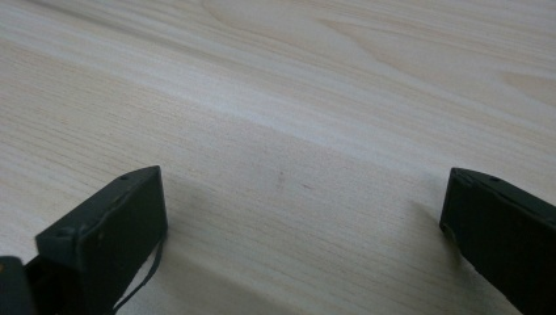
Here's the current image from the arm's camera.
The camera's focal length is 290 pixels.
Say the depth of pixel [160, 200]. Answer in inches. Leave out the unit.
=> 3.0
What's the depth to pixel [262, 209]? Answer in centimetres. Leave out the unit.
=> 10.1
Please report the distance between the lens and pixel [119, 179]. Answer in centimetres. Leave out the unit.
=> 7.5
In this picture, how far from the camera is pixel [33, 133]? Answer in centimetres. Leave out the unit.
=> 11.5
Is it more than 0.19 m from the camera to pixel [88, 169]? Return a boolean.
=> false
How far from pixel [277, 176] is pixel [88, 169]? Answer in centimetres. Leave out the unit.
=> 7.2
